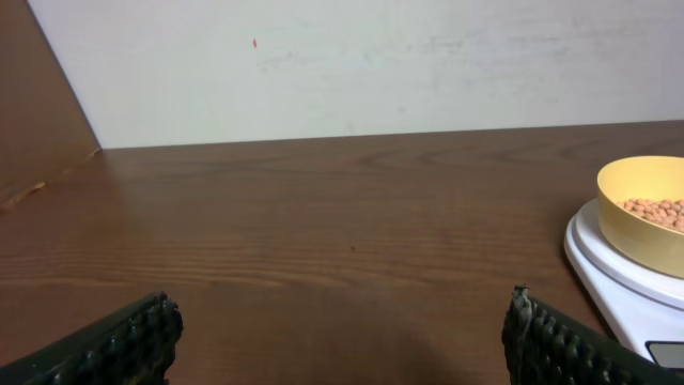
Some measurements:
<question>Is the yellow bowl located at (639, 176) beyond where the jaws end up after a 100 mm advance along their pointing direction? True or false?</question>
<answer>True.</answer>
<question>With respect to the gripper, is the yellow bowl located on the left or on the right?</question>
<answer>Right, no doubt.</answer>
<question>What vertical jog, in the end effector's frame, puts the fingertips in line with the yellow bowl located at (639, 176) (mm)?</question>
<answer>It's 50 mm down in the gripper's frame.</answer>
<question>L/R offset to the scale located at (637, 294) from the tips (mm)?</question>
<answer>Should be 222 mm right.</answer>
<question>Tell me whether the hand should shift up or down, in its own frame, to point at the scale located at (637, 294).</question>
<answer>Move down.</answer>
